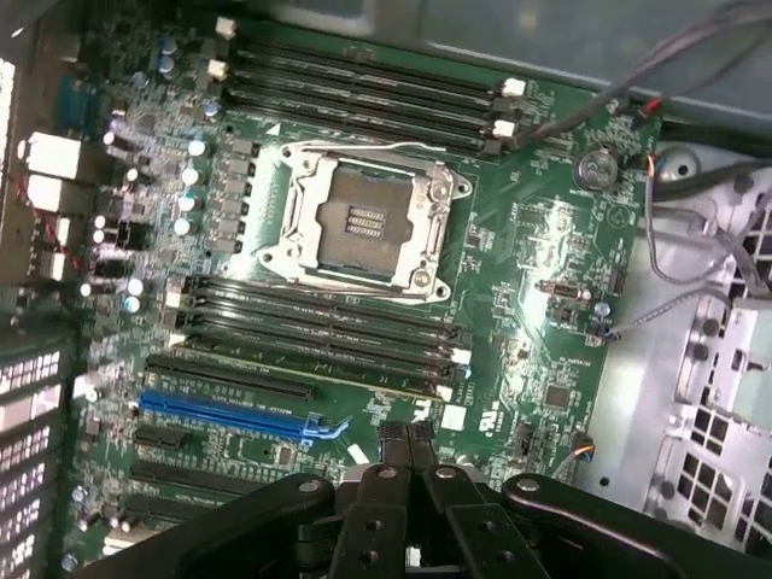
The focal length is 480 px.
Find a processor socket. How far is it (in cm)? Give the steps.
Location: (360, 223)
Endpoints: (286, 204), (443, 235)
Size in the image = √((443 − 286)² + (235 − 204)²) = 160 px
Real size ≈ 8.4 cm
Depth = focal length × real size / size in the image = 480 × 8.4 / 160 = 25.2 cm
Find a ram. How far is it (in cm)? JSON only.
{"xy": [316, 362], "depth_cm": 25.3}
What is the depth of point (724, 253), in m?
0.26
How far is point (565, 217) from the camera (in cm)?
25.3
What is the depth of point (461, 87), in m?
0.24
